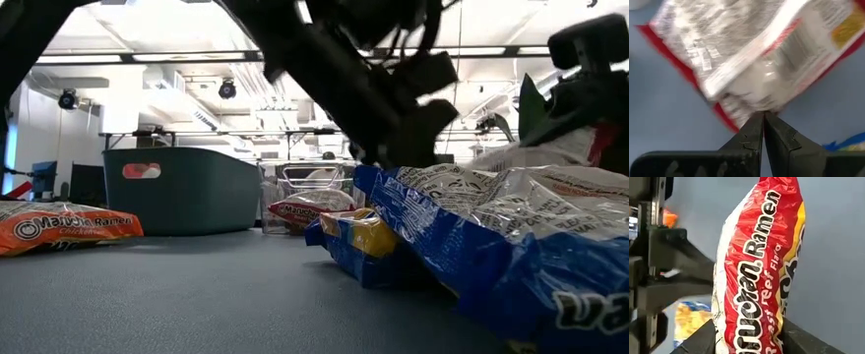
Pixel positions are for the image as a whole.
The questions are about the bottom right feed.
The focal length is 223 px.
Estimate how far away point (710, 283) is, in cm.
18.7
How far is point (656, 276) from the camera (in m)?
0.190
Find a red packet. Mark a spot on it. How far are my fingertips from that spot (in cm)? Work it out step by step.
Where the fingertips would meet: at (752, 330), depth ~ 10.9 cm
Red packet: at (759, 293), depth ~ 8.7 cm
Forward = object depth - fingertip depth = 8.7 - 10.9 = -2.2 cm
Right of the fingertips ~ 0.1 cm
Down from the fingertips ~ -1.8 cm
Distance = sqrt(forward**2 + right**2 + down**2) = sqrt((-2.2)**2 + 0.1**2 + (-1.8)**2) = 2.8 cm
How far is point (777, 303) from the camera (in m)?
0.088
